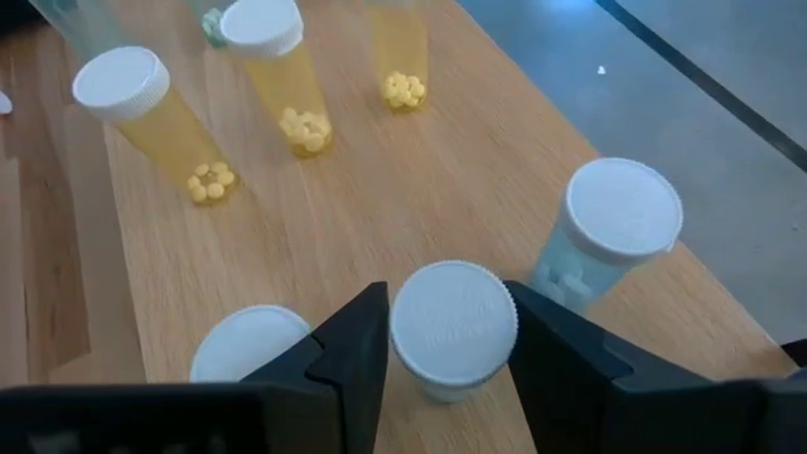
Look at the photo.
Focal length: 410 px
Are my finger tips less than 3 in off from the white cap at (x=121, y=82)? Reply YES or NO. NO
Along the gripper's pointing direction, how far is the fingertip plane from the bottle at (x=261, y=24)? 5.2 cm more.
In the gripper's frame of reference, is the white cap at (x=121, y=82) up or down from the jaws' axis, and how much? Shift 5.4 cm up.
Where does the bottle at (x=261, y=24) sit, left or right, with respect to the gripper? Left!
